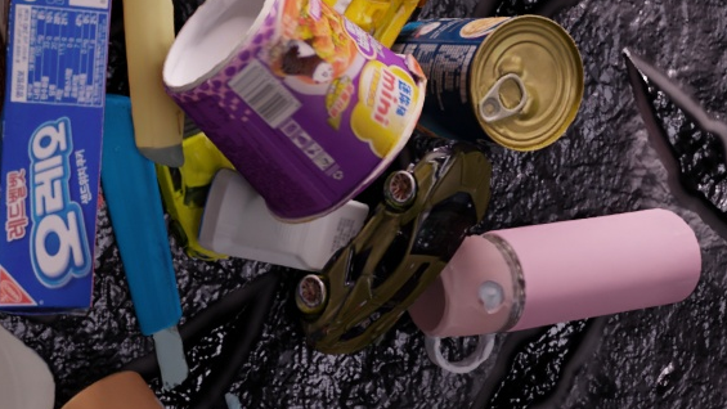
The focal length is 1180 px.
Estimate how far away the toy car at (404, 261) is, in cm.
69.4
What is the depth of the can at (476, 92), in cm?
70.1
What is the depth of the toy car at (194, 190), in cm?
68.0
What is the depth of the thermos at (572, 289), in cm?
77.0
